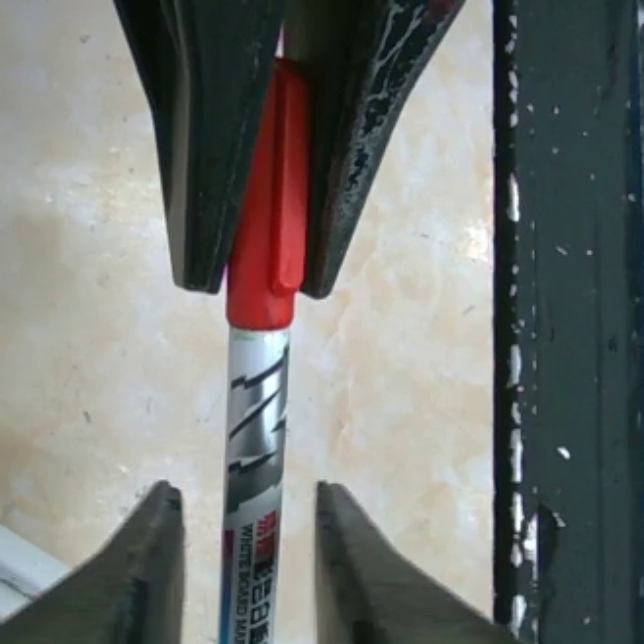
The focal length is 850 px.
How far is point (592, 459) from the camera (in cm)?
32.7
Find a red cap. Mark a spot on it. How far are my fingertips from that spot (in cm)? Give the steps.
Where the fingertips would meet: at (250, 508), depth ≈ 14.9 cm
Red cap: at (269, 249), depth ≈ 12.7 cm
Ahead = object depth − fingertip depth = 12.7 − 14.9 = -2.2 cm
Right of the fingertips ≈ 0.3 cm
Down from the fingertips ≈ -4.1 cm
Distance = √(ahead² + right² + down²) = √((-2.2)² + 0.3² + (-4.1)²) = 4.7 cm
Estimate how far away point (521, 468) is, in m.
0.315
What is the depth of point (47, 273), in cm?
25.5
